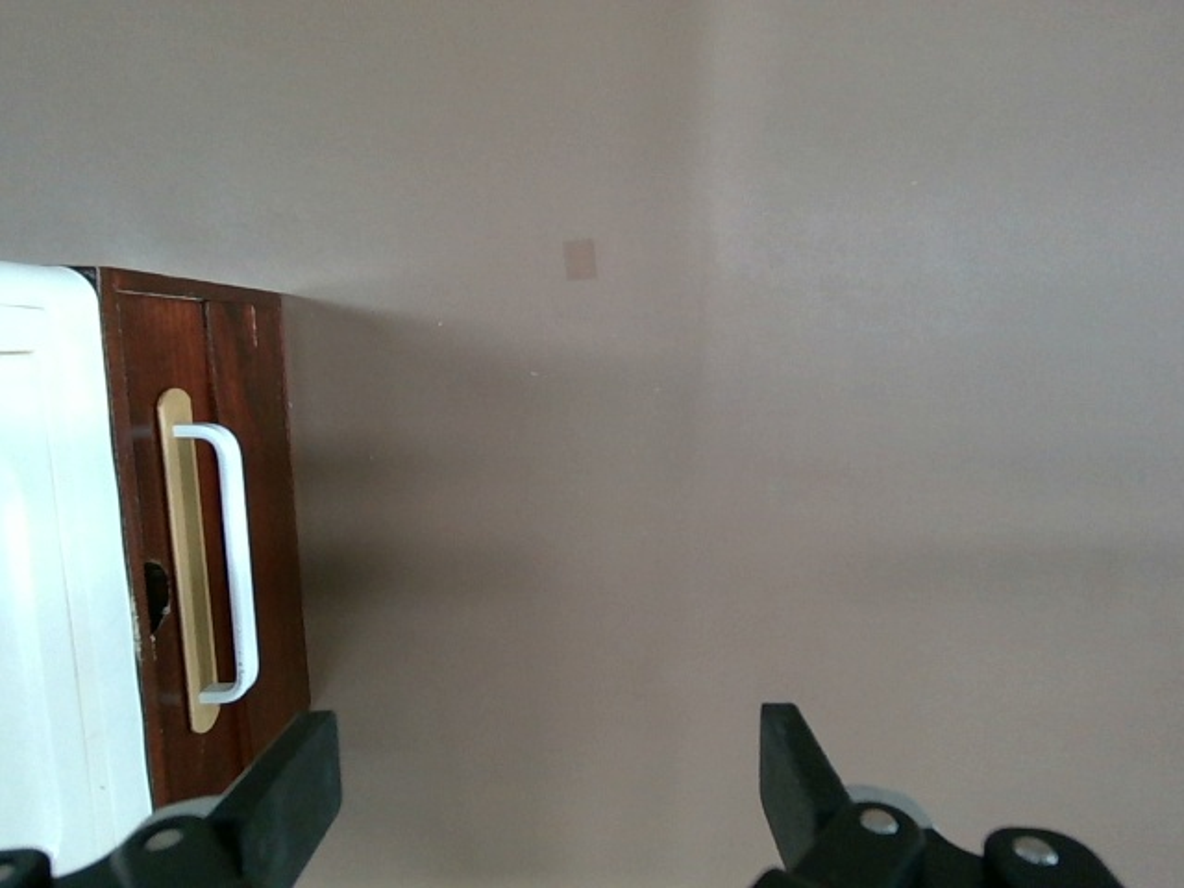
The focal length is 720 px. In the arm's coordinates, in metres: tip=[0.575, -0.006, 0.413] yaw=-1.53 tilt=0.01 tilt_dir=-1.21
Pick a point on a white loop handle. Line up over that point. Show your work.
White loop handle: pixel (232, 481)
Where the gripper would land: (572, 437)
Offset right in the image ≈ -0.193 m
Offset up in the image ≈ -0.001 m
Image right, in the arm's axes = (cos(yaw), sin(yaw)) = (cos(-1.53), sin(-1.53)) = (0.041, -0.999)
Image up, in the arm's axes = (-sin(yaw), cos(yaw)) = (0.999, 0.041)
Move = offset right * image right + offset up * image up = -0.193 * (0.041, -0.999) + (-0.001) * (0.999, 0.041) = (-0.009, 0.193) m
Target = tip + move = (0.575, -0.006) + (-0.009, 0.193) = (0.566, 0.187) m
Distance to move = sqrt((-0.009)^2 + 0.193^2) = 0.193 m
Lined up to begin with (within 0.02 m)? 0.193 >= 0.02, so no
